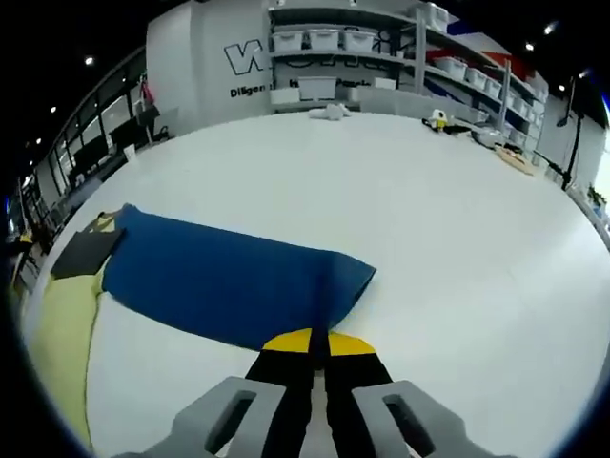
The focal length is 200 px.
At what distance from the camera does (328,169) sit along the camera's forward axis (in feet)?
1.006

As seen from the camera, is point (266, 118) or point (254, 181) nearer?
point (254, 181)

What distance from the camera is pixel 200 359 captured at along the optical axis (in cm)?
10.8

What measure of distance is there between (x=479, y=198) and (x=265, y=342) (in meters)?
0.357

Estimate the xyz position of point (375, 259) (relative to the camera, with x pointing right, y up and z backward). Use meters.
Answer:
(0.052, -0.018, -0.172)

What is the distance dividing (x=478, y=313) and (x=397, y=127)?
26.22 inches

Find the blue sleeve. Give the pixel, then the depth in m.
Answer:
[224, 281], 0.155 m

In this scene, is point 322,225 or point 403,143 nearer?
point 322,225

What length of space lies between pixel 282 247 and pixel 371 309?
0.094m

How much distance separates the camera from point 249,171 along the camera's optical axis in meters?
0.318

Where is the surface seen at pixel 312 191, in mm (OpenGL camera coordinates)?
(-5, 62, -257)

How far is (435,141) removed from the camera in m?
0.483

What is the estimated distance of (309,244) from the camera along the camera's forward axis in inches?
7.38

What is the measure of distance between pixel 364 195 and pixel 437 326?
17.7 centimetres

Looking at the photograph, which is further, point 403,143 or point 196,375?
point 403,143

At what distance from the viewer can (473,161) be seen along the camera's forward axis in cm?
38.6

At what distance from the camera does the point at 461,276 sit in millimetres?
150

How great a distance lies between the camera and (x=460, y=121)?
602 millimetres
